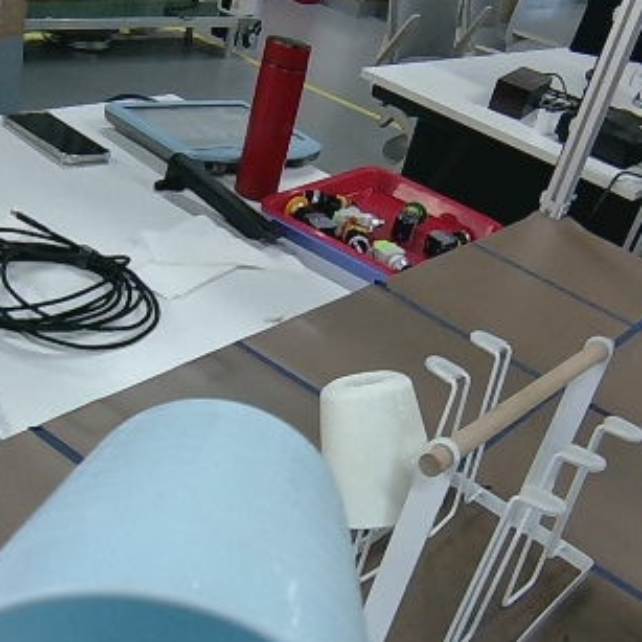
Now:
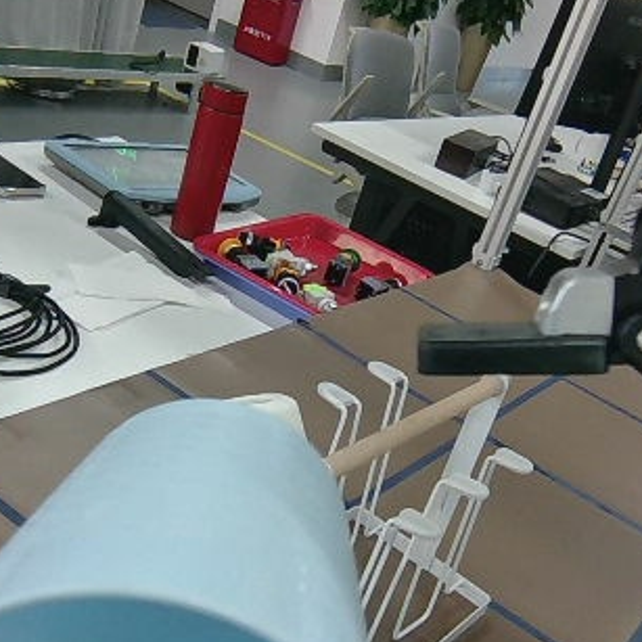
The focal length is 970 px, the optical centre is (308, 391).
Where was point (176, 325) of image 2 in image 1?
[254, 290]
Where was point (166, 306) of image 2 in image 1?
[240, 270]
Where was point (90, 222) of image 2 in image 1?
[157, 186]
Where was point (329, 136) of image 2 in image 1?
[379, 82]
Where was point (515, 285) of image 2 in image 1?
[586, 234]
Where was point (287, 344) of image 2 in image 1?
[369, 308]
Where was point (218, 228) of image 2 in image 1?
[283, 187]
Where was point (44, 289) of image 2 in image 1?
[123, 260]
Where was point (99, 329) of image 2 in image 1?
[178, 297]
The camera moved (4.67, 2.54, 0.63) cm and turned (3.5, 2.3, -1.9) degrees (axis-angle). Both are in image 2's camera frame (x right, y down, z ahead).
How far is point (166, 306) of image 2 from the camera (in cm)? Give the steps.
Match in image 1: (240, 270)
Lens distortion: small
Without the rotation = (240, 270) rotated by (-3.5, -2.3, 1.9) degrees = (204, 327)
Shift in x = 204 - 166 = 38 px
Pixels from centre = 204 - 308 = -104 px
Depth = (focal length * move right - pixels from centre * move ahead) / shift = (970 * 4.67 - (-104) * 0.63) / 38 = (4529.9 - (-65.52)) / 38 = 4595.42 / 38 = 120.9 cm
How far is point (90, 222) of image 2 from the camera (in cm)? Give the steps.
Match in image 1: (157, 186)
Lens distortion: small
Without the rotation = (157, 186) rotated by (-3.5, -2.3, 1.9) degrees = (125, 240)
Shift in x = 125 - 90 = 35 px
Pixels from centre = 125 - 308 = -183 px
Depth = (focal length * move right - pixels from centre * move ahead) / shift = (970 * 4.67 - (-183) * 0.63) / 35 = (4529.9 - (-115.29)) / 35 = 4645.19 / 35 = 132.7 cm
